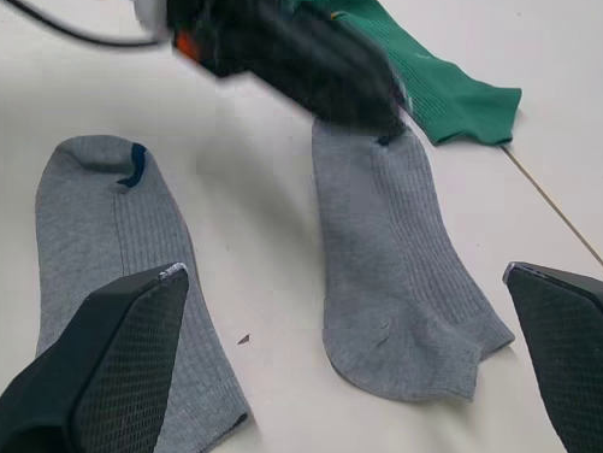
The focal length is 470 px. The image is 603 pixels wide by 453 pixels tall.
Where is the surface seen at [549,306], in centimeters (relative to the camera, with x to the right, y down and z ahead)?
(4.6, 1.5, 8.6)

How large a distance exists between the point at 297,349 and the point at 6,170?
8.14 inches

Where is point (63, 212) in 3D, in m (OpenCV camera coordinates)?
(-0.134, -0.008, 0.264)

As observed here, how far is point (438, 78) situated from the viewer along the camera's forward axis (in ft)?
1.292

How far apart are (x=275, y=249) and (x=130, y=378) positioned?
201 millimetres

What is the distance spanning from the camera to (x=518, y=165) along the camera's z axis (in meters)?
0.351

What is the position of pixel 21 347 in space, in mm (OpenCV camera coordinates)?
(-131, 56, 218)

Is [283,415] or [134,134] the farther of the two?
[134,134]

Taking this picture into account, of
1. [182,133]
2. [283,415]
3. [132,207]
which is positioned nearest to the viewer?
[283,415]

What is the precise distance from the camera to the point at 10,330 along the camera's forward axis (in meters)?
0.222

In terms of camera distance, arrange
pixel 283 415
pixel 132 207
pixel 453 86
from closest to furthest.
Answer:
pixel 283 415
pixel 132 207
pixel 453 86

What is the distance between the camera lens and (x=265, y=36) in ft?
0.645

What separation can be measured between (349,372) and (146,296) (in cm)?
17.0

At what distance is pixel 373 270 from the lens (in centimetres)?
26.6

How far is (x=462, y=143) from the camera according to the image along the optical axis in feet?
1.173

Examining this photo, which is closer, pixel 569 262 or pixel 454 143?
pixel 569 262

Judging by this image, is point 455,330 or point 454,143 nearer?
point 455,330

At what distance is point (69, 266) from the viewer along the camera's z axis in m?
0.243

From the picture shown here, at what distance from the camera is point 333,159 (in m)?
0.319

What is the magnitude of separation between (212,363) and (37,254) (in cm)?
11.4

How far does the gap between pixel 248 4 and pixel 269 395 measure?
173mm

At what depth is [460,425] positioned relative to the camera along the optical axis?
0.221 metres

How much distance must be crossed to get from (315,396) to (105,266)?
125 millimetres
